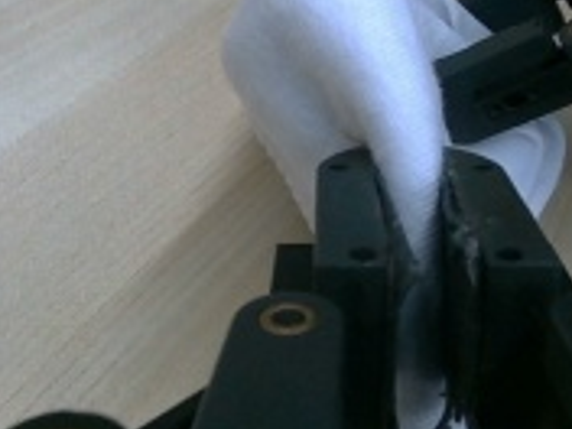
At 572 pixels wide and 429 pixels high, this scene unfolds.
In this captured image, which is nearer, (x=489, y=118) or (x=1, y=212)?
(x=1, y=212)

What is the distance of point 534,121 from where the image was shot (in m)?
0.182

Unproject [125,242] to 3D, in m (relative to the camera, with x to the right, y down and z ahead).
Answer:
(-0.035, 0.006, 0.160)

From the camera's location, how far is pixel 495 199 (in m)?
0.082

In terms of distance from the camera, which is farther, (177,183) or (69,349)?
(177,183)

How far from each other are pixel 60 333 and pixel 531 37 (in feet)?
0.405

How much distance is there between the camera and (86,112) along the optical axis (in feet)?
0.543

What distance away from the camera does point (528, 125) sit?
181mm

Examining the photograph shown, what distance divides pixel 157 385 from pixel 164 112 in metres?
0.064

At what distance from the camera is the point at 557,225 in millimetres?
217

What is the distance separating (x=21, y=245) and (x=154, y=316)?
0.102ft

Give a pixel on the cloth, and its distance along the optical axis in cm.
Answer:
(342,27), 8.8 cm

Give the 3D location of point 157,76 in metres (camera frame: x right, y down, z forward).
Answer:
(-0.032, -0.034, 0.176)

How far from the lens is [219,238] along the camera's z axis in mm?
169

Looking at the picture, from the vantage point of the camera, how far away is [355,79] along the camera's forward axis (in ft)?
0.291

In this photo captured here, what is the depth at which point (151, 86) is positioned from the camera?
17.5 centimetres
